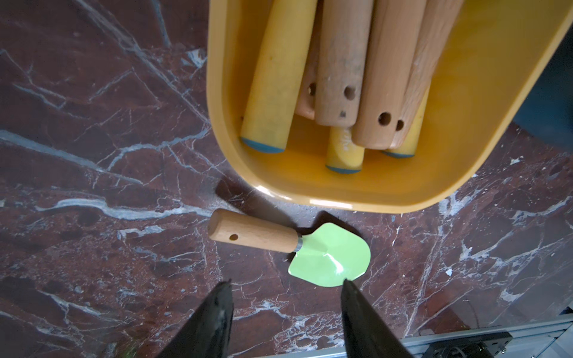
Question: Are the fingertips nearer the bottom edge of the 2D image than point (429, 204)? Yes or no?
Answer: Yes

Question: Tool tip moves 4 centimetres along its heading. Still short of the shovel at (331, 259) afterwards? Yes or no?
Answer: Yes

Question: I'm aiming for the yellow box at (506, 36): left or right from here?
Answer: Right

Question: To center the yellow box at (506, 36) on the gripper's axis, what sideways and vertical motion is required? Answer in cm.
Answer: 13.1 centimetres to the right, 10.5 centimetres up

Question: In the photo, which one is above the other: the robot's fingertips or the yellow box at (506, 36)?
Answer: The yellow box at (506, 36)

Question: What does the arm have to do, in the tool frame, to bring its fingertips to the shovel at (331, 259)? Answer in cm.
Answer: 5.0 centimetres to the right, 8.5 centimetres down, 9.7 centimetres forward

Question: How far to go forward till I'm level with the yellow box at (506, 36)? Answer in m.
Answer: 0.079 metres

